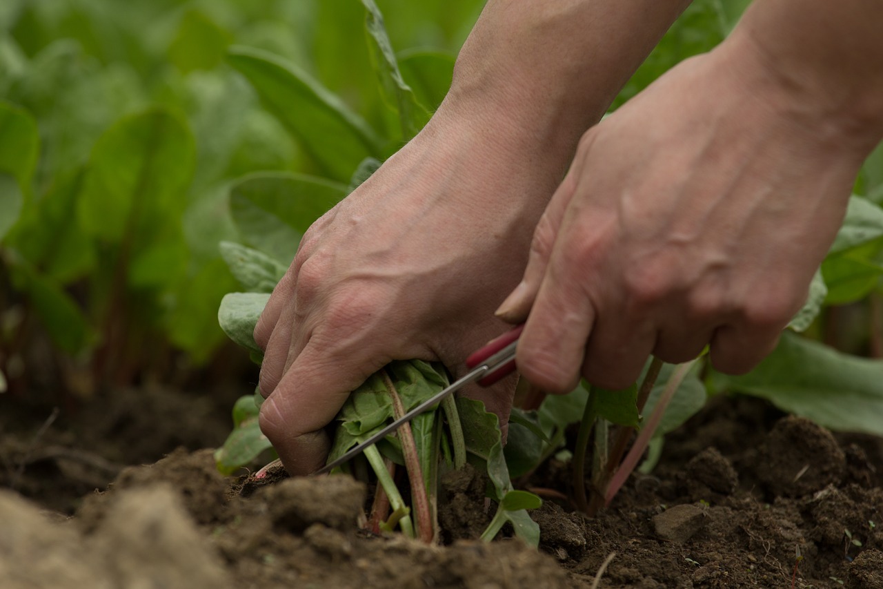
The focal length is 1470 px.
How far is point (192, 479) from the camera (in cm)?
50.2
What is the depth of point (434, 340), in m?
0.552
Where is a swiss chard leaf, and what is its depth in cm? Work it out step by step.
Position in the image: (308, 112)
Opposite edges: (234, 47), (363, 158)
Span in pixels = sqrt((363 - 234)^2 + (158 - 47)^2) = 170 px
Real span: about 9.3 cm
Distance = focal length * real span / span in pixels = 1470 * 9.3 / 170 = 80.4 cm
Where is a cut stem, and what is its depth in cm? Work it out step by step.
Position in the image: (412, 467)
Opposite edges: (384, 370), (430, 543)
Span in pixels = sqrt((430 - 384)^2 + (543 - 370)^2) = 179 px
Real span: about 6.5 cm
Distance = focal length * real span / span in pixels = 1470 * 6.5 / 179 = 53.4 cm
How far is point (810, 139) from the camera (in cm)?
47.7
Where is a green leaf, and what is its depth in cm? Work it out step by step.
Position in the image: (494, 465)
Opposite edges: (463, 397), (527, 544)
Span in pixels = sqrt((527 - 463)^2 + (544 - 397)^2) = 160 px
Real span: about 5.9 cm
Distance = focal length * real span / span in pixels = 1470 * 5.9 / 160 = 54.2 cm
